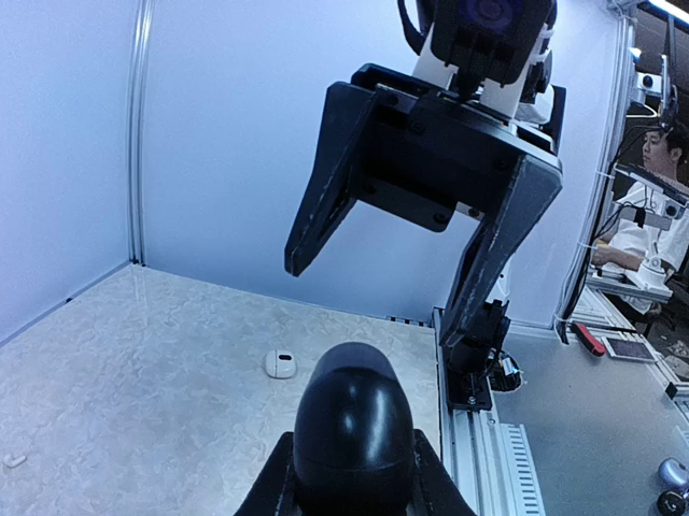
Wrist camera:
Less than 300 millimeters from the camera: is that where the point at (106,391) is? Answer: No
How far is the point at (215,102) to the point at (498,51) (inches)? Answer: Approximately 29.5 inches
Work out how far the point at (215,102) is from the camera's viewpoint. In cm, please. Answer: Approximately 72.8 centimeters
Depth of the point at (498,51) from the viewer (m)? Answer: Approximately 0.107 meters
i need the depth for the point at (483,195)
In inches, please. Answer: Approximately 6.4 inches
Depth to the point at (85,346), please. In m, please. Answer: Approximately 0.510 meters
